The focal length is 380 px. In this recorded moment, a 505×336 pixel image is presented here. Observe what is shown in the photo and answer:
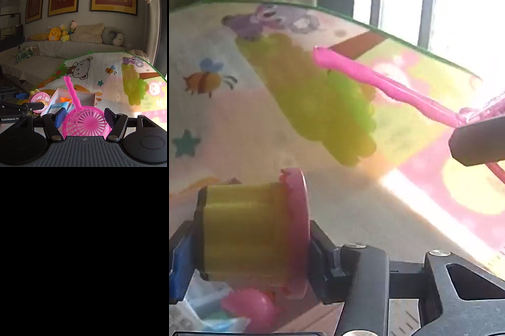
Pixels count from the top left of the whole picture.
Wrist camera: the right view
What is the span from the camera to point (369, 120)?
0.590 meters

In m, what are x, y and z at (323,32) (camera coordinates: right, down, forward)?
(-0.016, -0.227, 0.624)

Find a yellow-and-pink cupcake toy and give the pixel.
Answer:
(250, 233)

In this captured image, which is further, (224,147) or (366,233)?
(224,147)

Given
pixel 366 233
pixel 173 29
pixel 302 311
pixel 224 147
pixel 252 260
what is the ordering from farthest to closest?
1. pixel 173 29
2. pixel 224 147
3. pixel 366 233
4. pixel 302 311
5. pixel 252 260

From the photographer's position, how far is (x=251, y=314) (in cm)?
28.5

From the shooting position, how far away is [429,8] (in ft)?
8.887

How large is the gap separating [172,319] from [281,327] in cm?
8.3

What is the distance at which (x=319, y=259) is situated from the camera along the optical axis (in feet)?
0.389

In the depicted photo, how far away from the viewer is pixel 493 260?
0.443 meters

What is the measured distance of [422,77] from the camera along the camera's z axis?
2.079 feet

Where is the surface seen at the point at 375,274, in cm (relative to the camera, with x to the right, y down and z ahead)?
(1.0, 2.7, 9.5)

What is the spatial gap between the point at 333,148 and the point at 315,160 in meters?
0.033

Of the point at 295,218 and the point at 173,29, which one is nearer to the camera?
the point at 295,218

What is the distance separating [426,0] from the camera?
269.7 cm

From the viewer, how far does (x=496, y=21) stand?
197.9 cm

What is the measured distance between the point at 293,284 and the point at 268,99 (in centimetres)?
46.9

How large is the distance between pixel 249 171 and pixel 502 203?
0.370 meters
